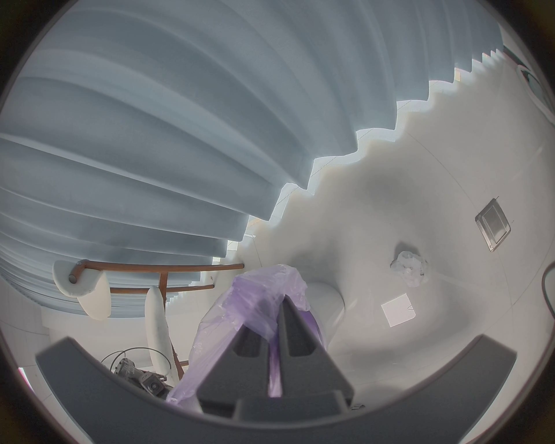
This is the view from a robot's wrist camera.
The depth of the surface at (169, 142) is 29 centimeters.
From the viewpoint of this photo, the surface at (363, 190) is 45 centimeters away.
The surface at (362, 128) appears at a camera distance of 41 centimeters.
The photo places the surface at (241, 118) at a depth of 28 centimeters.
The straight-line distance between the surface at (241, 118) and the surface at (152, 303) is 60 centimeters.
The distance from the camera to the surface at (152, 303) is 37 centimeters.
